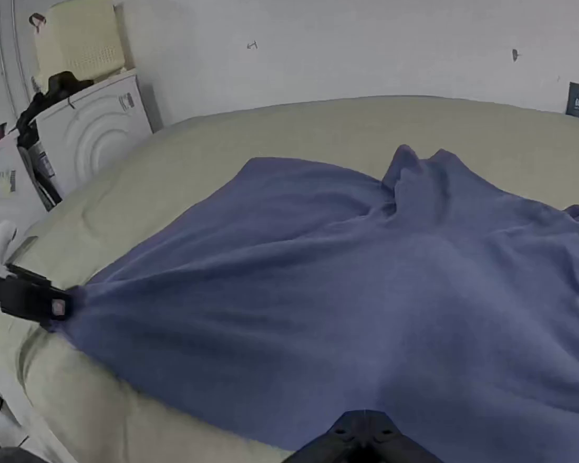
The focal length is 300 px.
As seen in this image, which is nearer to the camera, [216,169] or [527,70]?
[216,169]

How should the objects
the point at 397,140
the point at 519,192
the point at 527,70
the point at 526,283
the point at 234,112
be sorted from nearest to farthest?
1. the point at 526,283
2. the point at 519,192
3. the point at 397,140
4. the point at 527,70
5. the point at 234,112

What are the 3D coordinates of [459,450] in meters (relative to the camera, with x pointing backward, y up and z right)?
(-0.117, -0.125, 0.091)

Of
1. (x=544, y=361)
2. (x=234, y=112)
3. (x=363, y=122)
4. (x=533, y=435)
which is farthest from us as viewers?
(x=234, y=112)

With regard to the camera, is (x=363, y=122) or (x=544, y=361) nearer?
(x=544, y=361)

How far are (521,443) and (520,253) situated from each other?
161 millimetres

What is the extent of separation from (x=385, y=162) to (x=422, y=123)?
0.26m

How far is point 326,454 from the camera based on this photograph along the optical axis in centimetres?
6.8

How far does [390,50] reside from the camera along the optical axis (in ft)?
3.00

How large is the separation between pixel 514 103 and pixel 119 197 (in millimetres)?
1237

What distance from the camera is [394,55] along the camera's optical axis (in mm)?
921

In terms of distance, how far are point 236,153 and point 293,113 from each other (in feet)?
1.23

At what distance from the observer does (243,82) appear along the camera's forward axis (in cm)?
121.9

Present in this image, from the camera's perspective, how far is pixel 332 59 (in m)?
1.02

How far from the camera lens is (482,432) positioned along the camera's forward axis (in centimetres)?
11.9

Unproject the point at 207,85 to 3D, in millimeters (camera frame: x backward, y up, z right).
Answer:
(-1293, 676, -409)

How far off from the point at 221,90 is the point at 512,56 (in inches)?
46.06

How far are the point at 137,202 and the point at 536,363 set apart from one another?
645 millimetres

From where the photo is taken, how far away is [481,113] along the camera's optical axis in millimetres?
655

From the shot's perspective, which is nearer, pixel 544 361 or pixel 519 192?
pixel 544 361

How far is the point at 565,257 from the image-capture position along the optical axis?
6.91 inches

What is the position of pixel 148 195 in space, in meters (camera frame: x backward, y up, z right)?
(-0.571, 0.078, -0.284)

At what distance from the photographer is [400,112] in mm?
713
